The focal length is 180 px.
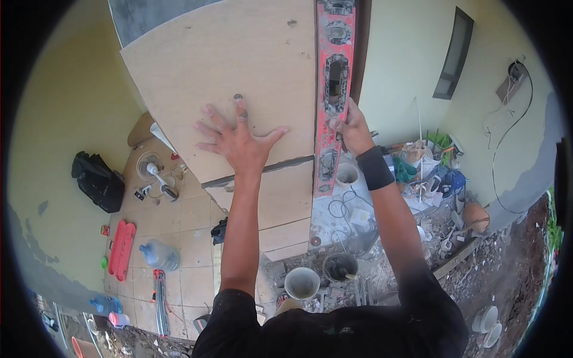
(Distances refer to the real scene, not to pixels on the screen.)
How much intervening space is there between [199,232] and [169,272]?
0.563 meters

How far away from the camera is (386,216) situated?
35.0 cm

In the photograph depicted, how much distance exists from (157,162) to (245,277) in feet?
6.856

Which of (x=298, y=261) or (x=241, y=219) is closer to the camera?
(x=241, y=219)

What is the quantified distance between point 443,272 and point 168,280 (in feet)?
8.970

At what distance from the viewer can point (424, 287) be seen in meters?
0.212

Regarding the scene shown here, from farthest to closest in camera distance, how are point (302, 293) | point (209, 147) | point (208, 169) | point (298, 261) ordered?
point (298, 261) > point (302, 293) > point (208, 169) > point (209, 147)

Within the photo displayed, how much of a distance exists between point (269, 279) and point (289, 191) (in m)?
1.139

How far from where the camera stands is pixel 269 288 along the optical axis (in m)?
1.347

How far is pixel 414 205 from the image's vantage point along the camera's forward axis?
162.5cm

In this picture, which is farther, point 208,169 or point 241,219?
point 208,169

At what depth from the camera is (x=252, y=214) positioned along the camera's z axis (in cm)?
36.9

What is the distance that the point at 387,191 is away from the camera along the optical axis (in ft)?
1.150

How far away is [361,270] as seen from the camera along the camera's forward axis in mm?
1442

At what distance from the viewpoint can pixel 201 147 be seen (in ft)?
1.178

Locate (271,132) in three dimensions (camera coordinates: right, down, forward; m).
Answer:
(-0.036, -0.108, 0.374)

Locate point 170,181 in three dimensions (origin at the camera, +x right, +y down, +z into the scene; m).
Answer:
(-1.527, -0.033, 2.018)

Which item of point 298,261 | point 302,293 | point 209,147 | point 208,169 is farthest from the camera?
point 298,261

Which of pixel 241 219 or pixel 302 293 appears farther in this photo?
pixel 302 293

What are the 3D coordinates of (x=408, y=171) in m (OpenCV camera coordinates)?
(1.222, -0.130, 1.590)

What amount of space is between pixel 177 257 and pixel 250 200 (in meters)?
1.643

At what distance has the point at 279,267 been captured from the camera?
144.0 centimetres

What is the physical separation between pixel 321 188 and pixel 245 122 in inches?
13.89
